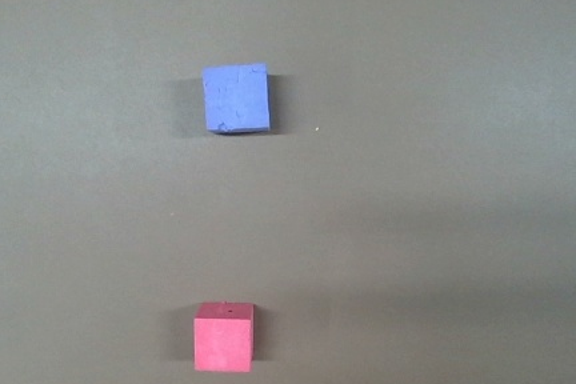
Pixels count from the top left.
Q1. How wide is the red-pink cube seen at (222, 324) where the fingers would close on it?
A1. 61 mm.

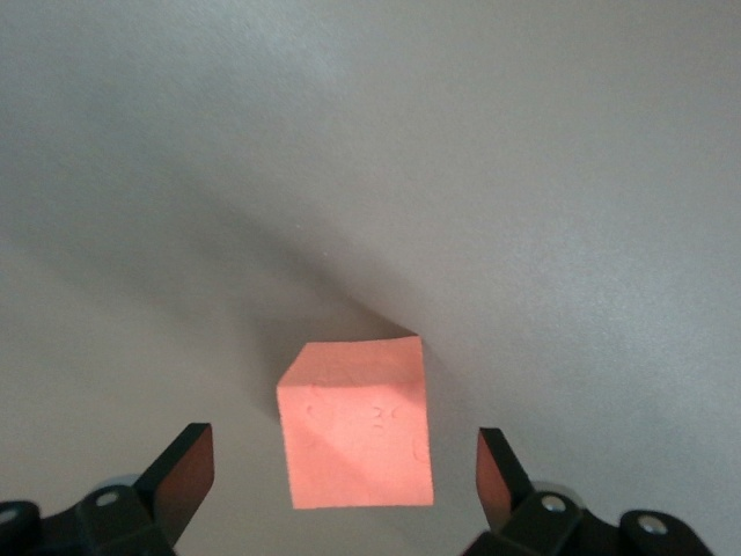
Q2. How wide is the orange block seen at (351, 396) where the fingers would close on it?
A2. 59 mm.

